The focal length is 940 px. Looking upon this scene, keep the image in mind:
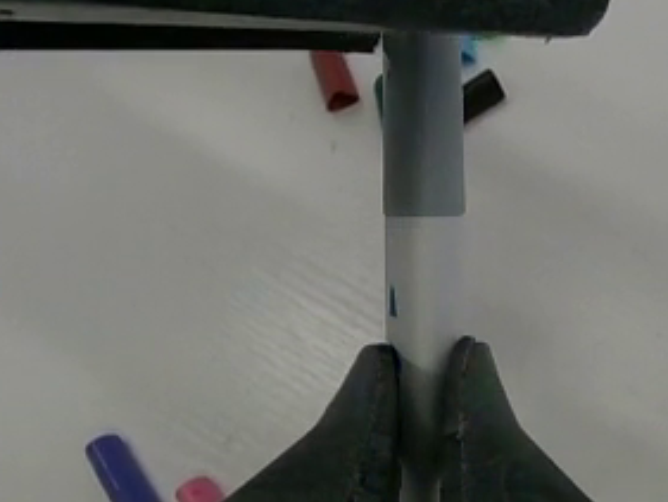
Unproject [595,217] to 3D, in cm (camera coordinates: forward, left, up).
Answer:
(30.5, -8.7, 1.1)

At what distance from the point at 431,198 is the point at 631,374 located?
0.552 ft

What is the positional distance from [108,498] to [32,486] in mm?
28

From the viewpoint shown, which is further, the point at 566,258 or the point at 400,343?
the point at 566,258

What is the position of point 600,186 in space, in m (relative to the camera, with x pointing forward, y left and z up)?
(0.309, -0.090, 0.022)

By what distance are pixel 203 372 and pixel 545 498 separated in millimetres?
249

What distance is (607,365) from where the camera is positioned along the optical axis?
0.29 meters

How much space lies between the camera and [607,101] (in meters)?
0.32

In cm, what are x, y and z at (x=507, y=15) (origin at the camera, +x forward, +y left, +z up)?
(10.8, -2.0, 2.8)

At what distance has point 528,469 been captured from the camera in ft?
0.30

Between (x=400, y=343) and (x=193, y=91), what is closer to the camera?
(x=400, y=343)

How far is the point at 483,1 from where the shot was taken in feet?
0.35

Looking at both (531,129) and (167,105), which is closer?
(531,129)

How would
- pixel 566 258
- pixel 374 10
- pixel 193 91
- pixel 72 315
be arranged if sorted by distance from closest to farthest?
pixel 374 10, pixel 566 258, pixel 72 315, pixel 193 91

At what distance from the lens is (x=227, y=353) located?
0.33 meters

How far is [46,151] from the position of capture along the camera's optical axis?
0.38 metres

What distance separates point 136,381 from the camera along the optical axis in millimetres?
331

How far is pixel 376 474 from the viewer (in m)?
0.09

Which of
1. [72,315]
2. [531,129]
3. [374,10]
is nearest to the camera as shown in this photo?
[374,10]

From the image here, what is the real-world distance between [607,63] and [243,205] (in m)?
0.14

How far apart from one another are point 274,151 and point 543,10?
244 millimetres

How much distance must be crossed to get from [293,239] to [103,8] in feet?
0.81

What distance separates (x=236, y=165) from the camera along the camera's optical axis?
13.88 inches
